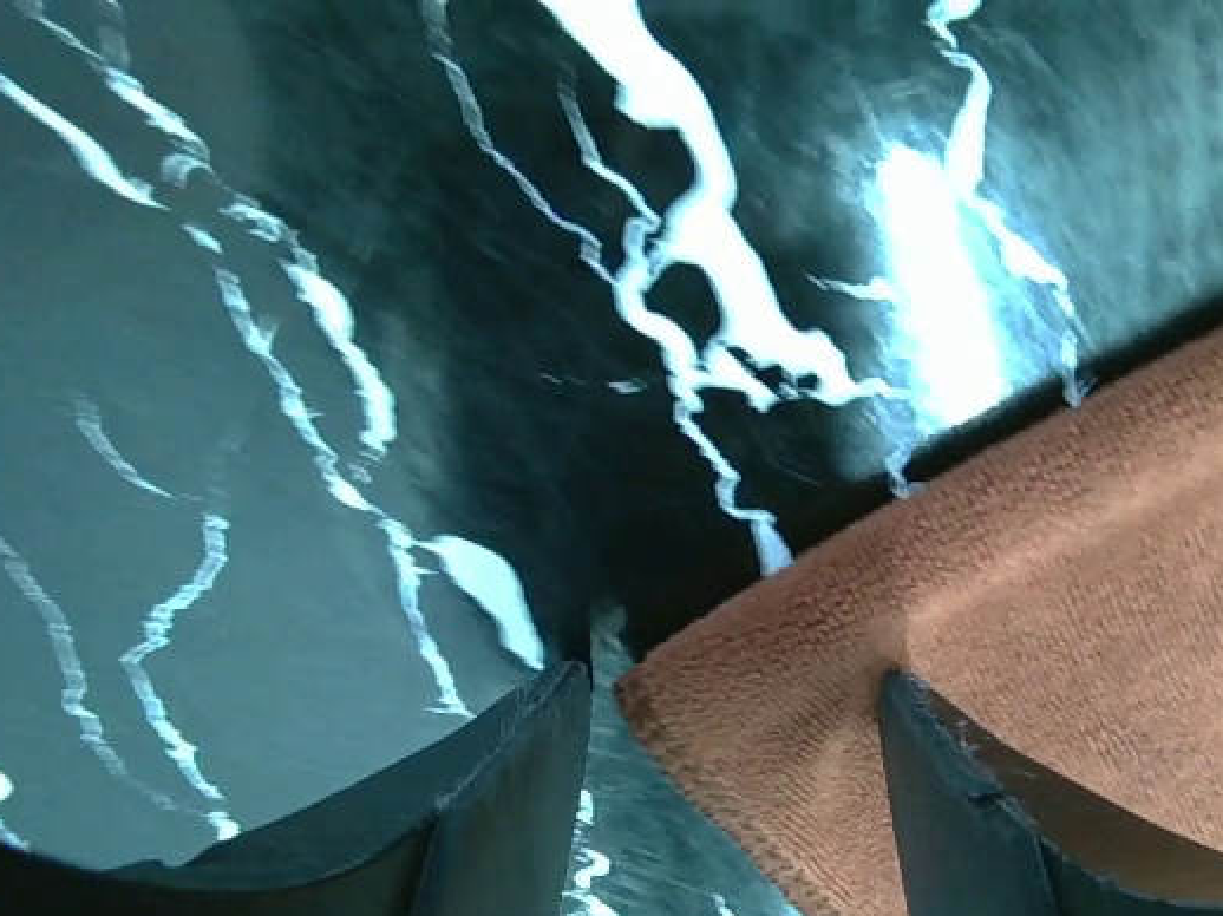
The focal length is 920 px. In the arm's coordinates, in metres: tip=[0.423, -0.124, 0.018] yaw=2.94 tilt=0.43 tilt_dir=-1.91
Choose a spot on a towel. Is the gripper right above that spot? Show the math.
Towel: pixel (1167, 520)
Going straight down, the gripper lands at: (733, 694)
Offset right in the image ≈ 0.067 m
Offset up in the image ≈ 0.029 m
Image right, in the arm's axes = (cos(yaw), sin(yaw)) = (cos(2.94), sin(2.94)) = (-0.980, 0.200)
Image up, in the arm's axes = (-sin(yaw), cos(yaw)) = (-0.200, -0.980)
Move = offset right × image right + offset up × image up = 0.067 × (-0.980, 0.200) + 0.029 × (-0.200, -0.980) = (-0.071, -0.015) m
New position = tip + move = (0.423, -0.124) + (-0.071, -0.015) = (0.352, -0.139) m
Distance to move = √((-0.071)² + (-0.015)²) = 0.073 m
Lined up (within 0.02 m)? 0.073 ≥ 0.02, so no
